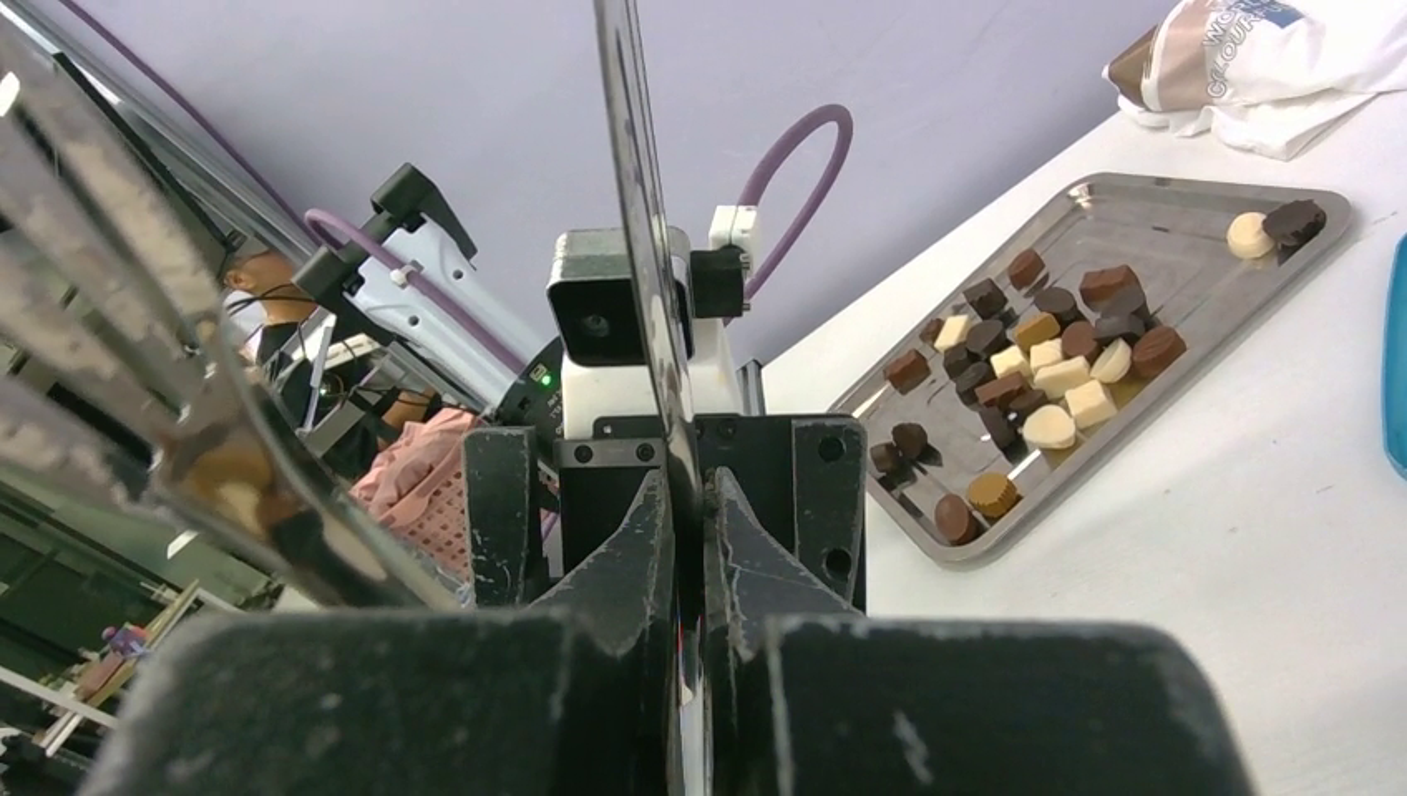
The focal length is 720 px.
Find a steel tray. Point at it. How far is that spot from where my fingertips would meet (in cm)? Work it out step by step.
Where the fingertips would meet: at (692, 481), depth ≈ 15.0 cm
Steel tray: at (1150, 223), depth ≈ 56.7 cm
Ahead = object depth - fingertip depth = 56.7 - 15.0 = 41.7 cm
Right of the fingertips ≈ 36.1 cm
Down from the fingertips ≈ -15.8 cm
Distance = sqrt(ahead^2 + right^2 + down^2) = sqrt(41.7^2 + 36.1^2 + (-15.8)^2) = 57.4 cm
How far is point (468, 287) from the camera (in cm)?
40.0
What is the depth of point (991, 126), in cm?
74.8
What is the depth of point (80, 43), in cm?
68.8
